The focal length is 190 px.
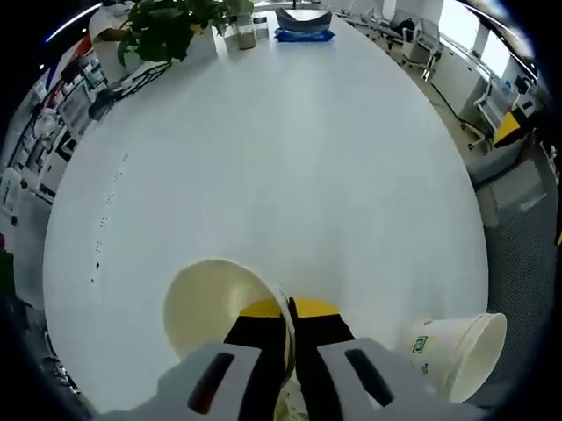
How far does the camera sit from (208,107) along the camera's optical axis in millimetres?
264

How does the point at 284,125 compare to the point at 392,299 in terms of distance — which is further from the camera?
the point at 284,125

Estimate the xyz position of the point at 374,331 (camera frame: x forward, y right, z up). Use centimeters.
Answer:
(13.6, 8.6, -11.9)

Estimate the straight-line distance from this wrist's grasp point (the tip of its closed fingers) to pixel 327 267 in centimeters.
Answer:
5.7

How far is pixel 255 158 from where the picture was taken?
0.214 meters

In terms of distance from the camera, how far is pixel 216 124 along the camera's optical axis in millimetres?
243

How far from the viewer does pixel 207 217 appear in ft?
0.620

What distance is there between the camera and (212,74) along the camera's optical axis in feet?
1.053

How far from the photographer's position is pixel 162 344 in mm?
135

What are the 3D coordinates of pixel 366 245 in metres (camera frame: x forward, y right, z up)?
(0.169, 0.080, -0.035)

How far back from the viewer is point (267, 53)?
1.128 ft

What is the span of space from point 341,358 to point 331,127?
24.6cm

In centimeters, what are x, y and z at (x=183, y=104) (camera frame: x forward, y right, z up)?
(28.0, -20.2, 20.6)

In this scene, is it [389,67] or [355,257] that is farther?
[389,67]

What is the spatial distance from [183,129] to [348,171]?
25.9cm

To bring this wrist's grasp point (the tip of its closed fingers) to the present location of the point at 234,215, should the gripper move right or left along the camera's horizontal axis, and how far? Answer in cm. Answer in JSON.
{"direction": "left", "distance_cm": 5.1}

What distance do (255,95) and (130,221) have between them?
0.278m

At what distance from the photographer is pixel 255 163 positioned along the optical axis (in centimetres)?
21.1

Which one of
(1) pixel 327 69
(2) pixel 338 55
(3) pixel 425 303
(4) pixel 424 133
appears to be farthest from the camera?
(2) pixel 338 55

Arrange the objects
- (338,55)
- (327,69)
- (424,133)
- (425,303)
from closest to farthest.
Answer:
(425,303) < (424,133) < (327,69) < (338,55)

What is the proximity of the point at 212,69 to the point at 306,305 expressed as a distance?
501mm

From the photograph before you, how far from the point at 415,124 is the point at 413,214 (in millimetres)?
174

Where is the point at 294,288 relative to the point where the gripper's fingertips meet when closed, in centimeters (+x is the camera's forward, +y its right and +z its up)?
(3.4, 1.0, -2.2)

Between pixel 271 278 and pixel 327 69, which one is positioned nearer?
pixel 271 278

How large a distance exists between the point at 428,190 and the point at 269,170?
20.3 cm

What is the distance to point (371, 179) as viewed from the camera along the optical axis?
19.5 cm

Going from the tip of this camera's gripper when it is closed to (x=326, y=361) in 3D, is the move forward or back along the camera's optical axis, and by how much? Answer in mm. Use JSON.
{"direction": "back", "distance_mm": 81}
